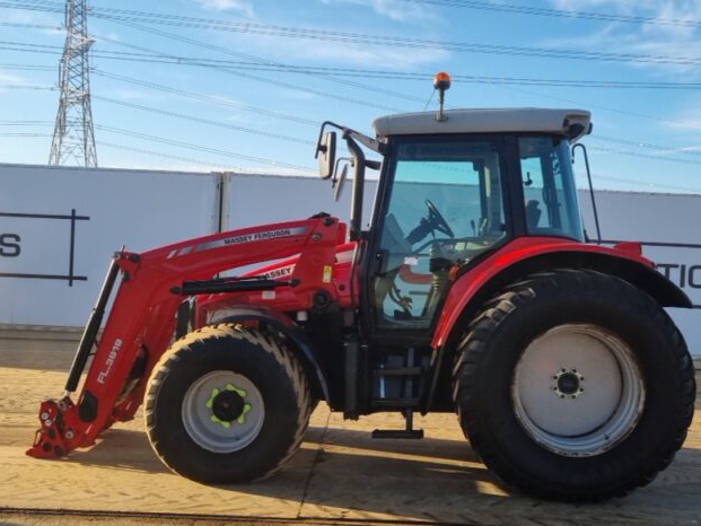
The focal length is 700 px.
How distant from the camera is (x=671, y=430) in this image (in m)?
3.63

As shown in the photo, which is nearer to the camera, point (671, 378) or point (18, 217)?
point (671, 378)

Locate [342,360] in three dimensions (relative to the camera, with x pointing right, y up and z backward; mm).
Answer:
(-47, -580, -4137)

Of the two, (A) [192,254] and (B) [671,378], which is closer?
(B) [671,378]

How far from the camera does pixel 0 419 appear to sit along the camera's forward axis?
17.9ft

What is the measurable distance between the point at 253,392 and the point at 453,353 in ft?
3.76

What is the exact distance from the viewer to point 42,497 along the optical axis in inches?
143

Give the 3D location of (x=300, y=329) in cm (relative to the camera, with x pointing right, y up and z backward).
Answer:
(-30, -39, -414)

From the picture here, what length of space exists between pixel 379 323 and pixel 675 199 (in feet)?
22.8

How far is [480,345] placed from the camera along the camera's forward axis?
3.64m

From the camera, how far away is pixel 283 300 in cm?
426

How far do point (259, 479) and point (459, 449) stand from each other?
1659mm

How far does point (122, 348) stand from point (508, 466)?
2317 millimetres

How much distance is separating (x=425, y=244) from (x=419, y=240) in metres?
0.04

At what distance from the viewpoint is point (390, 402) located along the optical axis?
13.1 feet

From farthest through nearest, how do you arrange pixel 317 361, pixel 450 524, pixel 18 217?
pixel 18 217 > pixel 317 361 > pixel 450 524

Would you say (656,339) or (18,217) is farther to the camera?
(18,217)

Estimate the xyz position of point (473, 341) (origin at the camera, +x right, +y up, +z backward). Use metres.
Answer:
(0.65, -0.41, -3.67)

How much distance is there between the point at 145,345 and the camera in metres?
4.40

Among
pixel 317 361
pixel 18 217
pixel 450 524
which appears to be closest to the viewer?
pixel 450 524

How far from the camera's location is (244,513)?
3483 millimetres

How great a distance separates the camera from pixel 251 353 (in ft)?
12.6

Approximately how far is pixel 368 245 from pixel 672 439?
1945 millimetres
